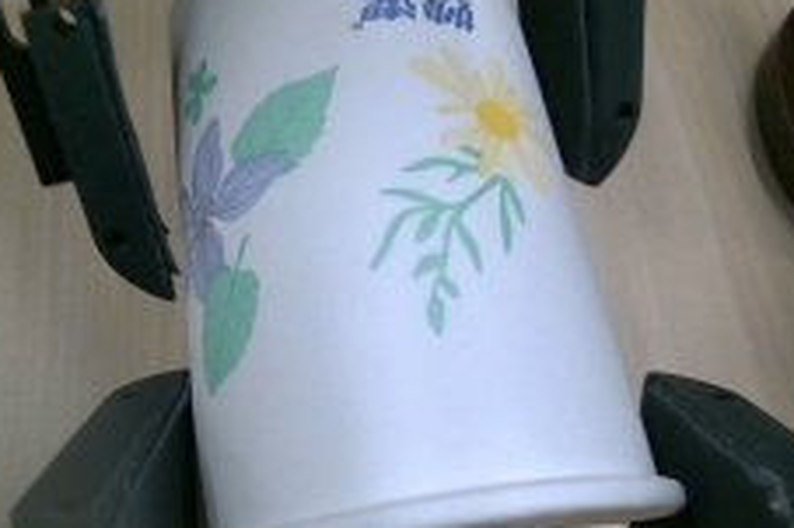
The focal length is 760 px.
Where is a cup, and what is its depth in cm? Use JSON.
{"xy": [417, 400], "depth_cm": 6.0}
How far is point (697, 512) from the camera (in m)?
0.076
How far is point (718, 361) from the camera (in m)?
0.172
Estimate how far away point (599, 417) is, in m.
0.066
